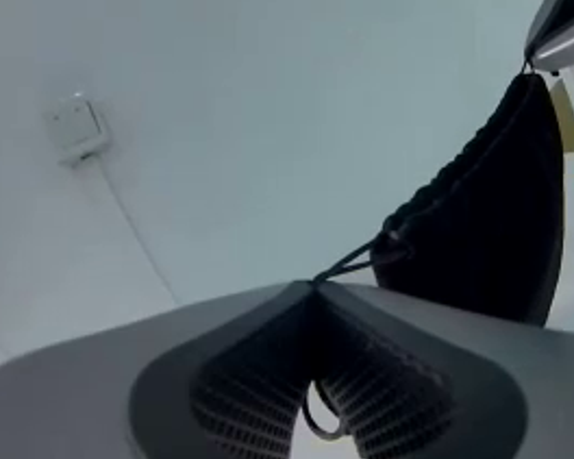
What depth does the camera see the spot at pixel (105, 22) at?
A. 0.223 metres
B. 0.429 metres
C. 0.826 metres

B

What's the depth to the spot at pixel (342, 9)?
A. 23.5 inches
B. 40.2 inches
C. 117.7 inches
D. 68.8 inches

A

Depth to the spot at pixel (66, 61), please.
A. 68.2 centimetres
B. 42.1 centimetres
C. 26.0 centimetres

B

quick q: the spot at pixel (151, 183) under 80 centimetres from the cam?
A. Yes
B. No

A

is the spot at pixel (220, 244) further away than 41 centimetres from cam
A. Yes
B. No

A

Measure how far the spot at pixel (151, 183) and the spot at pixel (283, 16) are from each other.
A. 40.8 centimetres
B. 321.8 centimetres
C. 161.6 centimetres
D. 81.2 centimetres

A

